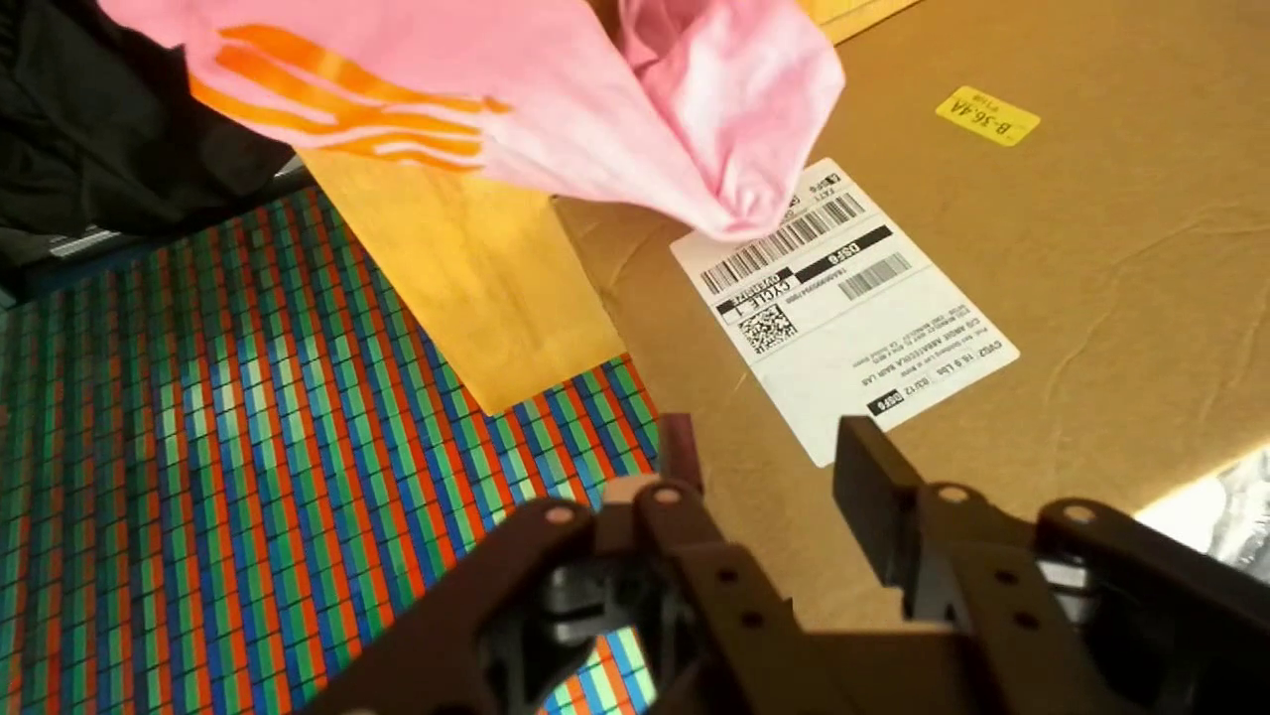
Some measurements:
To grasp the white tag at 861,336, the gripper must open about 10.1 cm.
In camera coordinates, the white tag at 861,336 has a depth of 33.9 cm.
